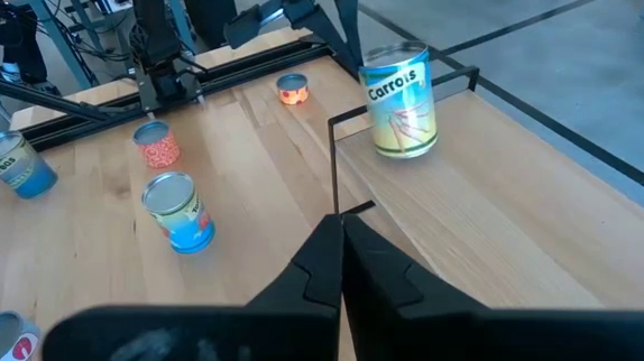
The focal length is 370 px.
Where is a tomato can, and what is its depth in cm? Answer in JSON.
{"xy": [6, 153], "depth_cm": 56.4}
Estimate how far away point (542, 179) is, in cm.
35.2
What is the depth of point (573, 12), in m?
2.626
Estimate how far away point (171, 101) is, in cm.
75.1
